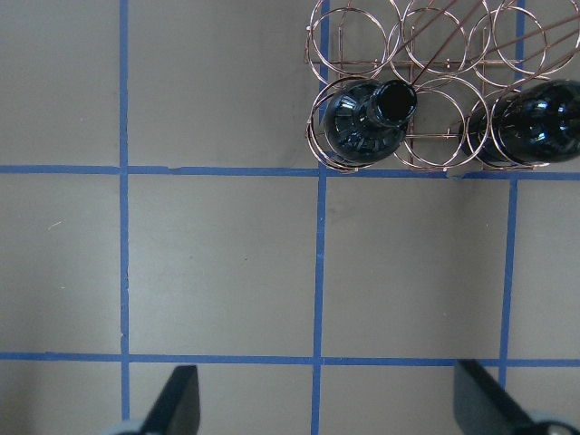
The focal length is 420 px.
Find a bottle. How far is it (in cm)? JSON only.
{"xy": [367, 115], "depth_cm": 29.4}
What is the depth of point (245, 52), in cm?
50.6
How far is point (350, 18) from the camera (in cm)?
50.5
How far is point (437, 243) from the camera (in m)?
0.53
